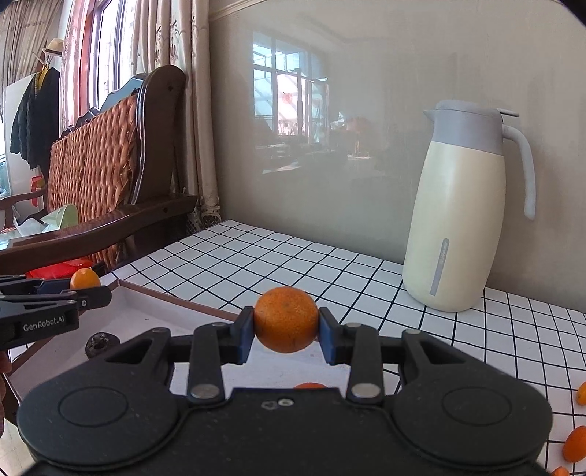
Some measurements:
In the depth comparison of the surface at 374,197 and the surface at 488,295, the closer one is the surface at 488,295.
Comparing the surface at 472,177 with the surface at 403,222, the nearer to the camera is the surface at 472,177.
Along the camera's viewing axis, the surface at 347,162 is 48 centimetres out.
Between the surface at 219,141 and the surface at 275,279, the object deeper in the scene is the surface at 219,141.
